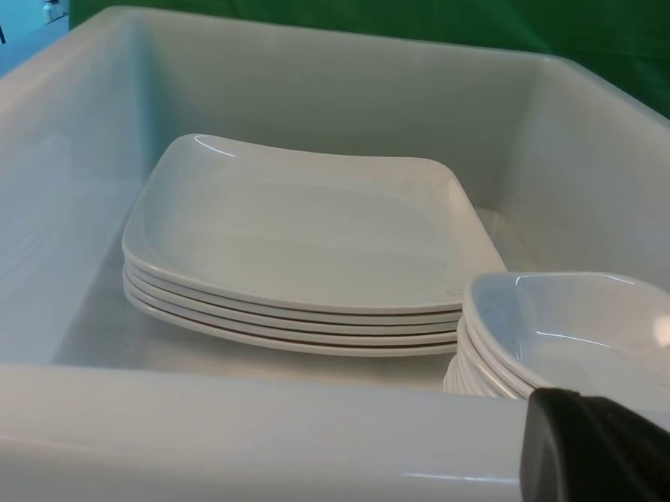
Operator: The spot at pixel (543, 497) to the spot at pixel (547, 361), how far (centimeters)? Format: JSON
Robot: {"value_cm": 22.0}
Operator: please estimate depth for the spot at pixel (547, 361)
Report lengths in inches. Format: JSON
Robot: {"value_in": 12.3}
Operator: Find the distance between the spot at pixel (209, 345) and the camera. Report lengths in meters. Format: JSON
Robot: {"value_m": 0.383}
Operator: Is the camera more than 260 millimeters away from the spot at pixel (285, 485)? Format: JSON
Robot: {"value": false}
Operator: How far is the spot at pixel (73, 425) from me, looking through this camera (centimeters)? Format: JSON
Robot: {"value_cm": 13.4}
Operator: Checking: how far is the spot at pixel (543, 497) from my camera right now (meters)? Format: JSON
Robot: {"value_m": 0.104}
